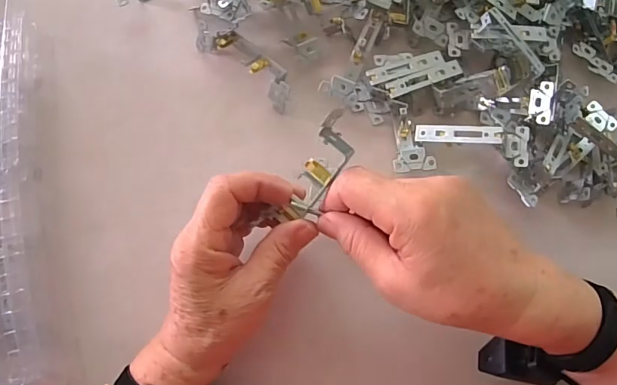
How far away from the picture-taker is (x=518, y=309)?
237 millimetres

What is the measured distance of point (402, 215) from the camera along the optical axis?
9.55 inches

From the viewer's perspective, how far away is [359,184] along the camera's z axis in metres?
0.26

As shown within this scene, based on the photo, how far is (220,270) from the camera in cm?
28.1

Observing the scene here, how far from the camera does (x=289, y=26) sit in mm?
398

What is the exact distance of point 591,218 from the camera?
36.5cm

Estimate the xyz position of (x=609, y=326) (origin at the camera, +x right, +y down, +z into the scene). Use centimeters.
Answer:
(19.1, 8.7, 24.3)

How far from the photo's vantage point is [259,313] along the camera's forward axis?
0.952 feet

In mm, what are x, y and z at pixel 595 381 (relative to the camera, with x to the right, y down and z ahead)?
(205, 137, 268)

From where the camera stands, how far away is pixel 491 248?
0.793 feet

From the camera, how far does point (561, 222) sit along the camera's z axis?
0.37 metres

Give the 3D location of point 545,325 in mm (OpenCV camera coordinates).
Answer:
(136, 77, 236)
